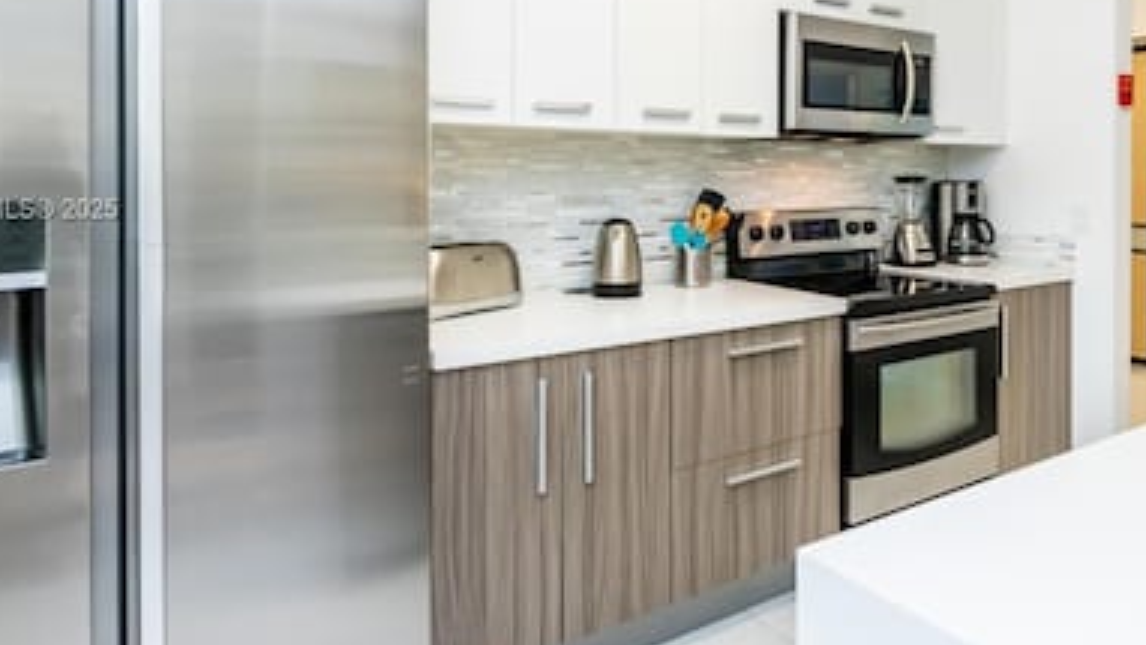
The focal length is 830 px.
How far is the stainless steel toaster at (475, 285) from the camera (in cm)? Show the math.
Opposite edges: (428, 280), (522, 280)
Real size ≈ 24.5 cm
Size in pixels = 522 − 428 = 94 px
Depth = focal length × real size ÷ size in pixels = 830 × 24.5 ÷ 94 = 216.3 cm
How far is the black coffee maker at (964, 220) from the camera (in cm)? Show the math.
Opposite edges: (964, 178), (964, 261)
Real size ≈ 34.5 cm
Size in pixels = 261 − 178 = 83 px
Depth = focal length × real size ÷ size in pixels = 830 × 34.5 ÷ 83 = 345.0 cm
